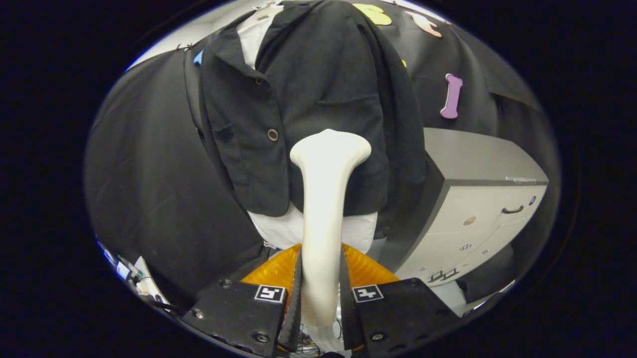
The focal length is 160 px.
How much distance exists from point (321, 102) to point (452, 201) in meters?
0.305

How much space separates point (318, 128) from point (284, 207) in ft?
0.657

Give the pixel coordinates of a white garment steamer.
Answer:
[323,209]

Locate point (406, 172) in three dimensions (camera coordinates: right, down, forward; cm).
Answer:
(16.6, -2.2, 28.9)

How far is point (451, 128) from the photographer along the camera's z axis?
0.577 meters

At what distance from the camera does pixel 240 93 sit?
8.88 inches

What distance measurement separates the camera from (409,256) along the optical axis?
15.35 inches

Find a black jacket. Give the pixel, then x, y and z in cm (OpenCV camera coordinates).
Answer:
(308, 100), at (-2.3, -14.8, 22.1)

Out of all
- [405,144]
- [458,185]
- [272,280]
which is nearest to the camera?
[272,280]

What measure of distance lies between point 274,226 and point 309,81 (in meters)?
0.397

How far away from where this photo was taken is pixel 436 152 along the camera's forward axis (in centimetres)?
27.3

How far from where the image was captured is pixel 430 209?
26.8 cm

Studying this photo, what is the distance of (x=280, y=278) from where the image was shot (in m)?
0.081

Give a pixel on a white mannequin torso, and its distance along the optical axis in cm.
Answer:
(358, 230), 35.4 cm

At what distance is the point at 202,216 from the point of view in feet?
2.584

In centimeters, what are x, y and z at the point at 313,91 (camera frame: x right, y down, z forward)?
(-1.5, -16.3, 21.2)

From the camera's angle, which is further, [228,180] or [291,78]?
[228,180]

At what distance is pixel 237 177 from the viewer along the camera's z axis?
1.116 feet

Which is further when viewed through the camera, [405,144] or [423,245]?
[423,245]

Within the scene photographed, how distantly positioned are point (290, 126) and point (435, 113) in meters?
0.714

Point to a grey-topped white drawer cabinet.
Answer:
(477, 209)

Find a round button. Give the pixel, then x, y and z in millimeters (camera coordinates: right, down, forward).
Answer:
(272, 135), at (-88, -93, 260)
